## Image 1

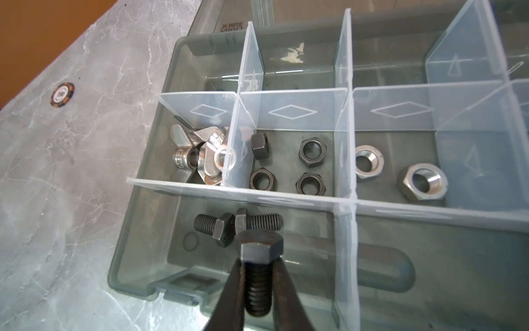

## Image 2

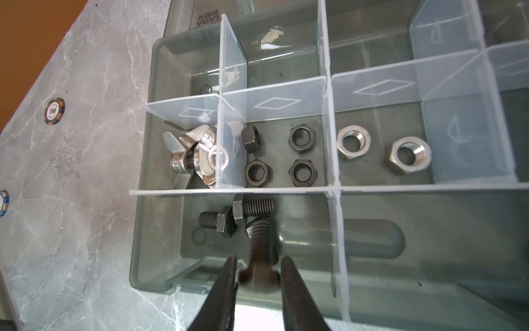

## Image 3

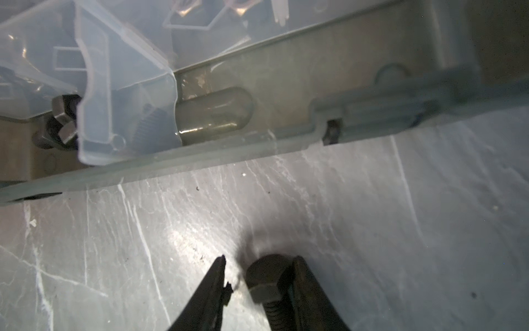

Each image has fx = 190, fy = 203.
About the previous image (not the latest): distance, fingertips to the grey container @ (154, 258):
108 mm.
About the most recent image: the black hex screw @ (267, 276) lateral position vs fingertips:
Right 5 mm.
